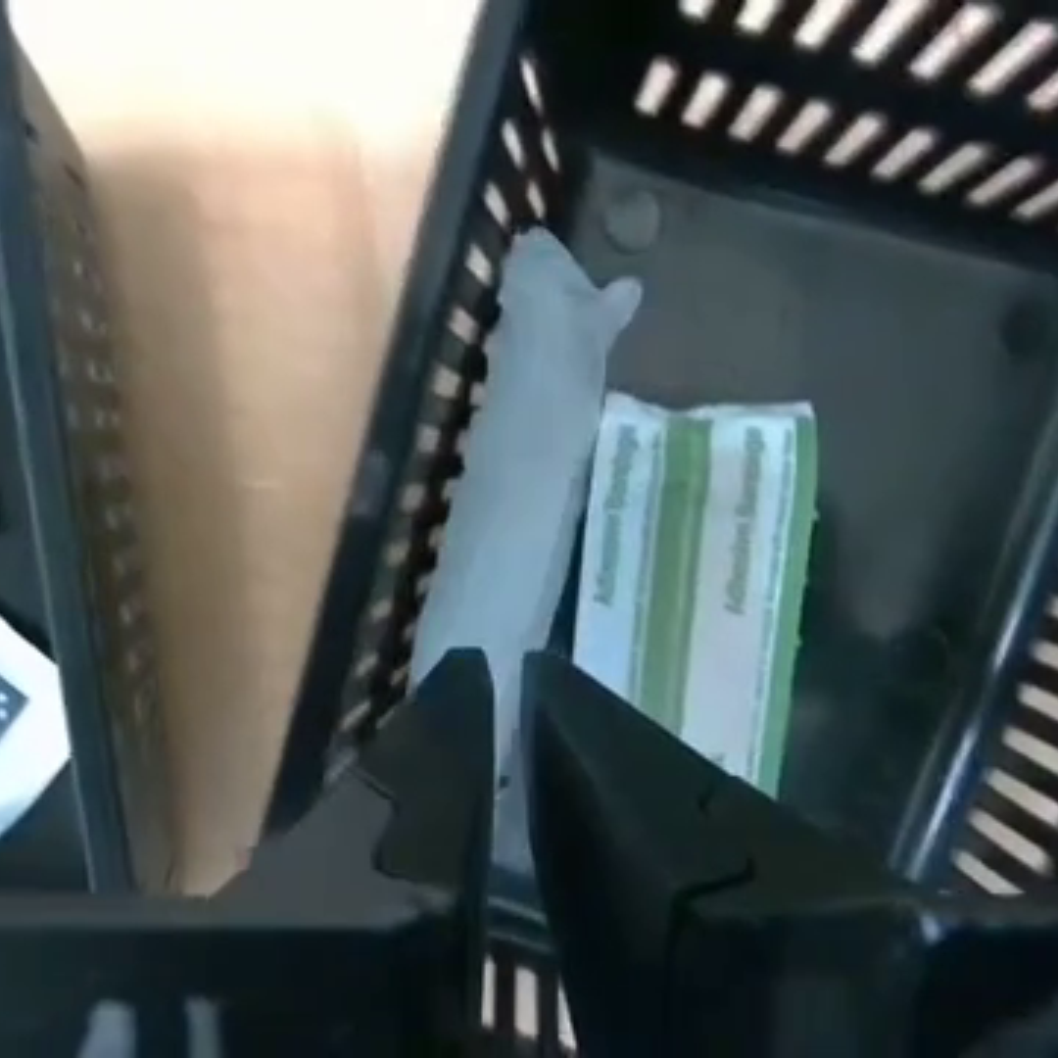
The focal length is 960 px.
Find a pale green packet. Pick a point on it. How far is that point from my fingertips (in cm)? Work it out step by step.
Where the fingertips would meet: at (512, 704), depth ≈ 11.0 cm
Pale green packet: at (700, 495), depth ≈ 14.9 cm
Ahead = object depth − fingertip depth = 14.9 − 11.0 = 3.9 cm
Right of the fingertips ≈ 3.3 cm
Down from the fingertips ≈ -2.6 cm
Straight-line distance = √(ahead² + right² + down²) = √(3.9² + 3.3² + (-2.6)²) = 5.7 cm
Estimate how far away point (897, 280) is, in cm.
14.8
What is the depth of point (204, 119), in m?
0.15
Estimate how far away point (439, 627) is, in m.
0.15
